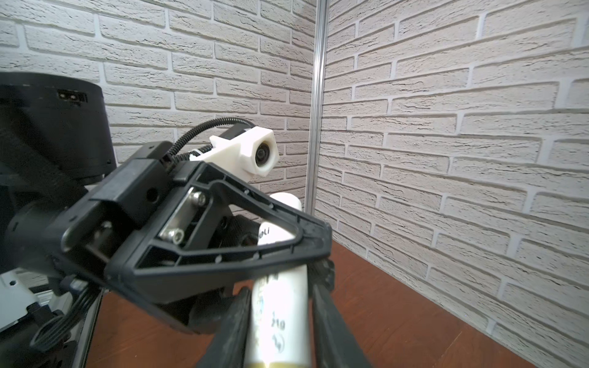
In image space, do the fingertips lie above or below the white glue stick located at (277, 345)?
Above.
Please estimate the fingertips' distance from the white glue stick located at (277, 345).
2.2 centimeters.
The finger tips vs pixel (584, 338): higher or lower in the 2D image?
Higher.
